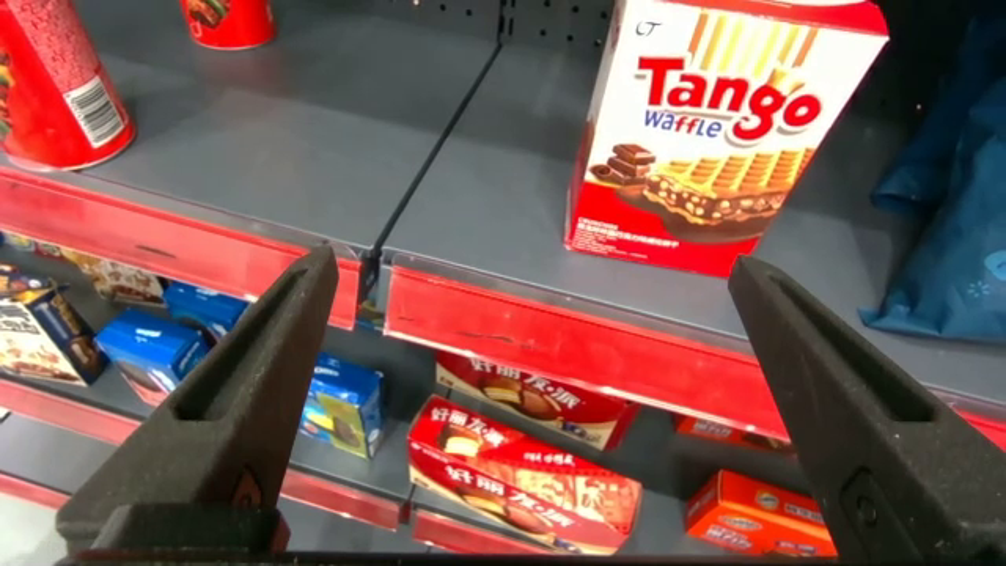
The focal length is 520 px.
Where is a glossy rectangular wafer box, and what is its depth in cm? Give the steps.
Position in the image: (731, 73)
Endpoints: (594, 102), (818, 144)
Size in the image = √((818 - 594)² + (144 - 102)²) = 228 px
True size ≈ 10.2 cm
Depth = focal length × true size / size in the image = 520 × 10.2 / 228 = 23.3 cm
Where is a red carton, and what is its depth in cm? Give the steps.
Position in the image: (557, 497)
Endpoints: (410, 436), (631, 531)
Size in the image = √((631 - 410)² + (531 - 436)²) = 241 px
True size ≈ 23.7 cm
Depth = focal length × true size / size in the image = 520 × 23.7 / 241 = 51.1 cm
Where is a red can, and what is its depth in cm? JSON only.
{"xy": [222, 32], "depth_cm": 42.3}
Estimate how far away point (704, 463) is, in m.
0.653
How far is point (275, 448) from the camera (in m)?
0.089
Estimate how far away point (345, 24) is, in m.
0.480
